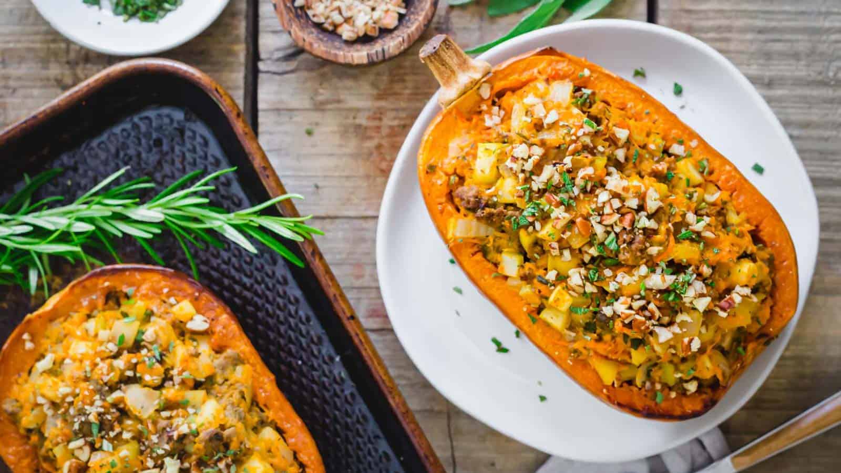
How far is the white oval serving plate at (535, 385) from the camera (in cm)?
74.3
